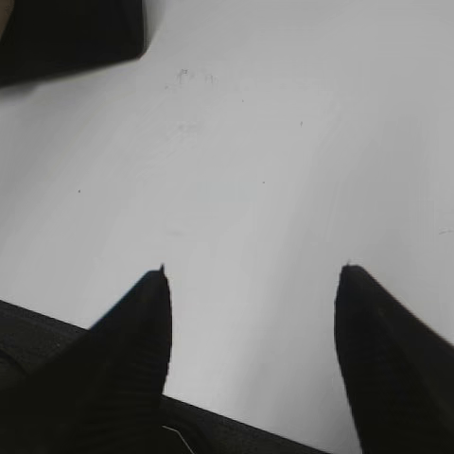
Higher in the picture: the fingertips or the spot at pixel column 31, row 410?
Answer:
The fingertips.
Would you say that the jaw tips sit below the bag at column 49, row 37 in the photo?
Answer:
Yes.
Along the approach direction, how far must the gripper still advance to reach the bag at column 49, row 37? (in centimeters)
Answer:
32.0
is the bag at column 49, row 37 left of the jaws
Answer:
Yes.
